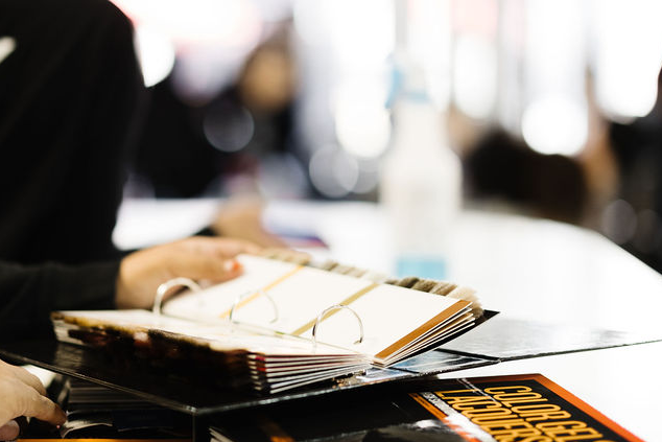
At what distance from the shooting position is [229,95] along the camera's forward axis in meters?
5.01

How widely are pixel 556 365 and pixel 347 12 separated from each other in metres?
6.98

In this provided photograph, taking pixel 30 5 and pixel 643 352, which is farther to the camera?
pixel 30 5

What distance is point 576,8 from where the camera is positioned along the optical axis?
7546 mm

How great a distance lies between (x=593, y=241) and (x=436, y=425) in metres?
1.35

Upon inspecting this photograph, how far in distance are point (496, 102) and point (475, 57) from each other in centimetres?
40

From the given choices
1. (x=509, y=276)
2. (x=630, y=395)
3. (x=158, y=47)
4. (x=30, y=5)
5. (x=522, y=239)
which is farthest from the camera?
(x=158, y=47)

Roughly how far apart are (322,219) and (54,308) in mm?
1319

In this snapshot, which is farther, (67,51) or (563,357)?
(67,51)

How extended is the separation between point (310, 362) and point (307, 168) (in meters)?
6.20

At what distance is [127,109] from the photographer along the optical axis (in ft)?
3.99

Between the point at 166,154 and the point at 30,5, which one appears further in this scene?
the point at 166,154

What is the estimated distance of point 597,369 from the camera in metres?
0.85

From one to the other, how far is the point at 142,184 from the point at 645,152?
234 cm

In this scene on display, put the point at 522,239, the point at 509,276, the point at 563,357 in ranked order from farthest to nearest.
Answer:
the point at 522,239 > the point at 509,276 > the point at 563,357

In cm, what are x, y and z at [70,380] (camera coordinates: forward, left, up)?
(71, 19, -12)

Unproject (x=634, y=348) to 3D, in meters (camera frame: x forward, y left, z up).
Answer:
(0.94, -0.30, -0.12)

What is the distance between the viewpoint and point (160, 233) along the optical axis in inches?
73.9

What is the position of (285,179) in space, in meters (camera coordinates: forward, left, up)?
(5.07, 0.24, 0.22)

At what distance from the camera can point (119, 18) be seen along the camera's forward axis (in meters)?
1.20

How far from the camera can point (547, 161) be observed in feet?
9.79

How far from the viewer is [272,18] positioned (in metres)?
7.51

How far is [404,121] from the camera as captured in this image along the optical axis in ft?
4.06
